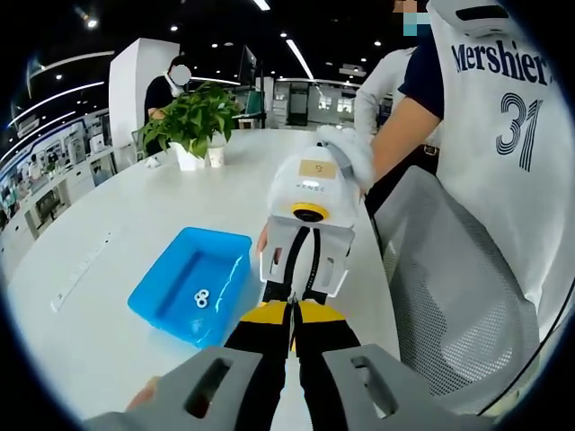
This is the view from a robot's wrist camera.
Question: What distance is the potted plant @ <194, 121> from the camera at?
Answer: 47.7 centimetres

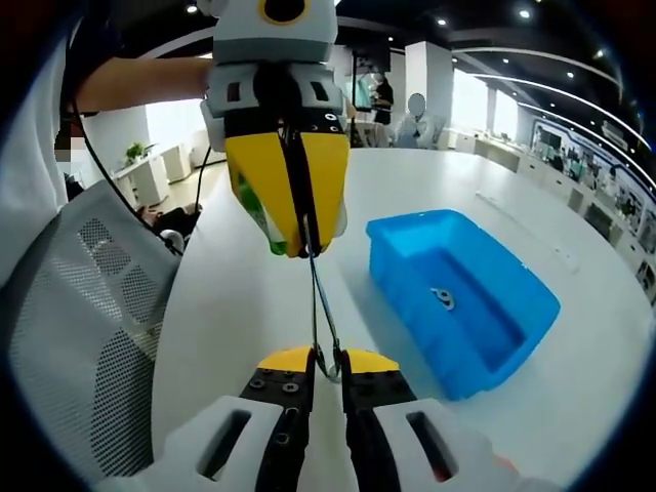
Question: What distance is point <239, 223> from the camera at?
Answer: 30.7 centimetres

